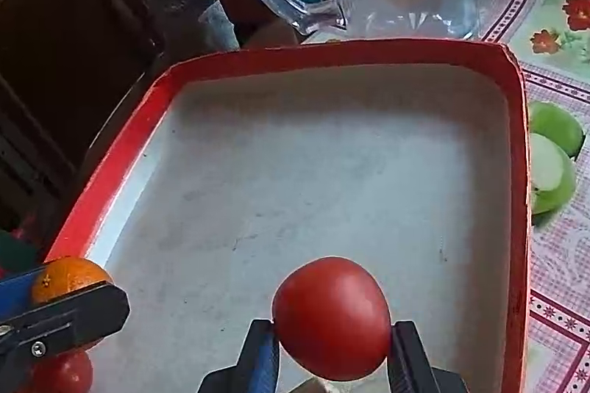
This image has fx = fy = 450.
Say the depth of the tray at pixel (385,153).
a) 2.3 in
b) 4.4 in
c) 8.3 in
c
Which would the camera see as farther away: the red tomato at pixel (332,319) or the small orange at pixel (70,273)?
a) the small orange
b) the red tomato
a
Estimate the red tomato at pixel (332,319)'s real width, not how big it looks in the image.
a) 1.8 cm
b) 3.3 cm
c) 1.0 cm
b
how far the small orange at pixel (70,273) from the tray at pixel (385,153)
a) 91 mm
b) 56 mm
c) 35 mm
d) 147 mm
d
